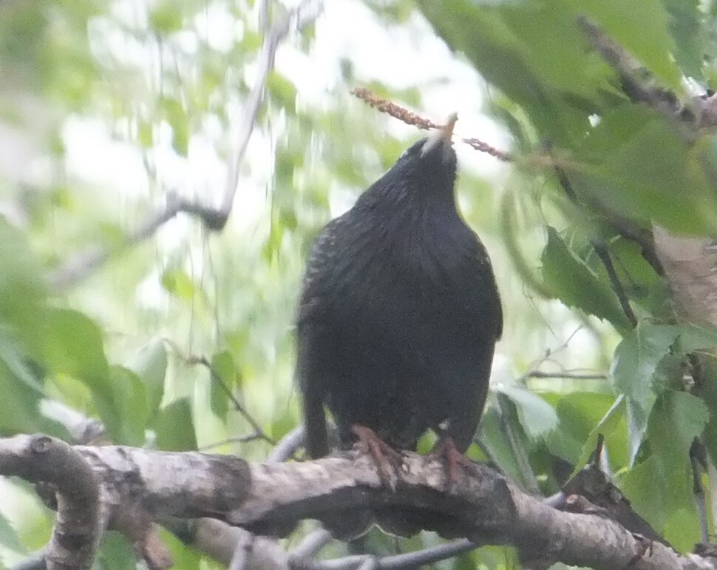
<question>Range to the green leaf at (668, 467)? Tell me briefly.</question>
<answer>Around 49.5 cm.</answer>
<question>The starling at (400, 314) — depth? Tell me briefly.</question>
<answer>About 54.6 cm from the camera.</answer>
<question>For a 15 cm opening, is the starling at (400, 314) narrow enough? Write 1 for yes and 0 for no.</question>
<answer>1</answer>
